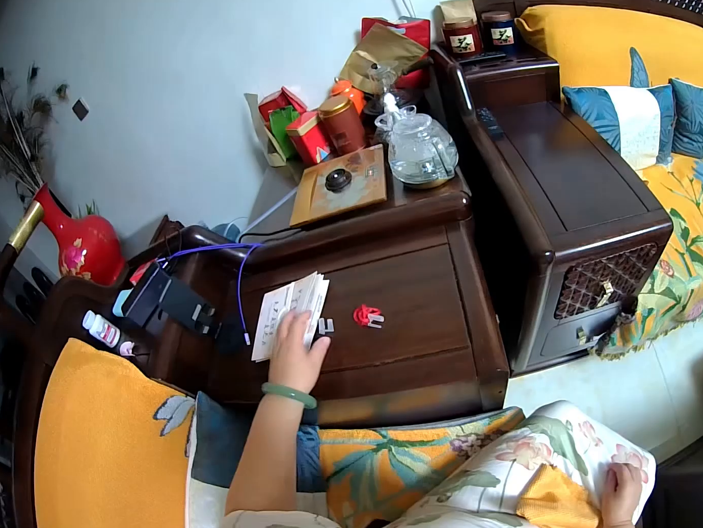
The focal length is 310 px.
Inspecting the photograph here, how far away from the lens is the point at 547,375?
796mm

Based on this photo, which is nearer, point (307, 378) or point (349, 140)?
point (307, 378)

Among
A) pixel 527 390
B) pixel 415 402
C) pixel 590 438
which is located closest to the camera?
pixel 590 438

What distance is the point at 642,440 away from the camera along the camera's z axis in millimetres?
584

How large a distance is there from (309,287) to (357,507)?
0.466 metres

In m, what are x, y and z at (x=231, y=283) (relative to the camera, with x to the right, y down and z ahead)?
(-0.264, 0.042, 0.653)

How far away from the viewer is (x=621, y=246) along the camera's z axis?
378 millimetres

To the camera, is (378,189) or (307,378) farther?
(378,189)

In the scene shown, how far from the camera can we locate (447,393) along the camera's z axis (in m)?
0.585

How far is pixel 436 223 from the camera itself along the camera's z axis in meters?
0.548

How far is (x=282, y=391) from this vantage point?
372 millimetres

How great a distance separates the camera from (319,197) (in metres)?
0.730

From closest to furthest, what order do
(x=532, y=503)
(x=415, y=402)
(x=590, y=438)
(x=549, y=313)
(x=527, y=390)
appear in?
(x=532, y=503) → (x=590, y=438) → (x=549, y=313) → (x=415, y=402) → (x=527, y=390)

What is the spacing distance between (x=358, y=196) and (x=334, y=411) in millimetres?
477

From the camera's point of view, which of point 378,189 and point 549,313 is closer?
point 549,313

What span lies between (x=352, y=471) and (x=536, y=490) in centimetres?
37.1

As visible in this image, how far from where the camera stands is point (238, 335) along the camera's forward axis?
595mm

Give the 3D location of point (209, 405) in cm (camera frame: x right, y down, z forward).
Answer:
(-25.8, 24.7, 47.6)

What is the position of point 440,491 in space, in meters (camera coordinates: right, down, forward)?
(0.140, 0.392, 0.420)

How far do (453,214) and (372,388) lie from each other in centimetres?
33.1

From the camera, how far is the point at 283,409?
35.5 cm

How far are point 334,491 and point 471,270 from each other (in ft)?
1.741

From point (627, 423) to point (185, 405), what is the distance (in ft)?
4.139
